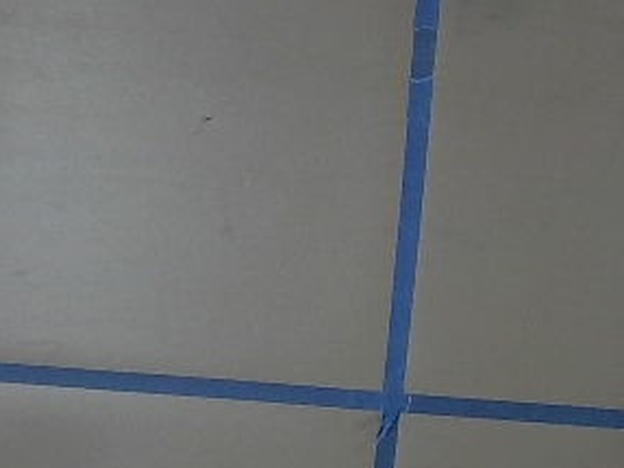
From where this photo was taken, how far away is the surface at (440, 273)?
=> About 466 mm from the camera.
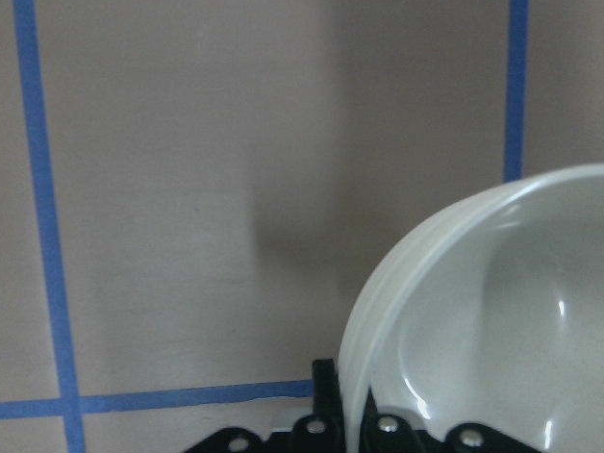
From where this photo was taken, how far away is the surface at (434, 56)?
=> About 237 mm from the camera.
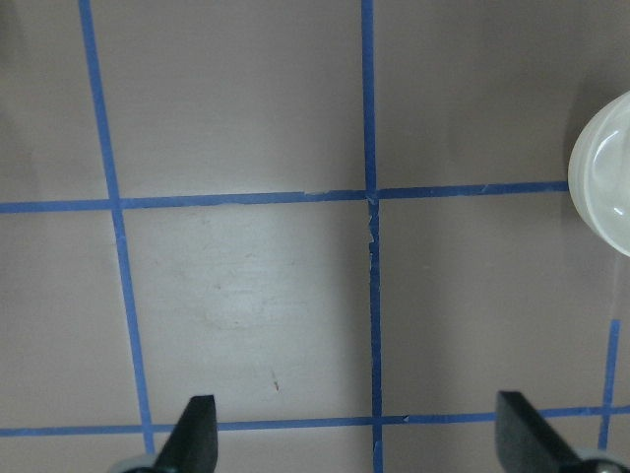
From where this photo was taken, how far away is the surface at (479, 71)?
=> About 404 mm from the camera.
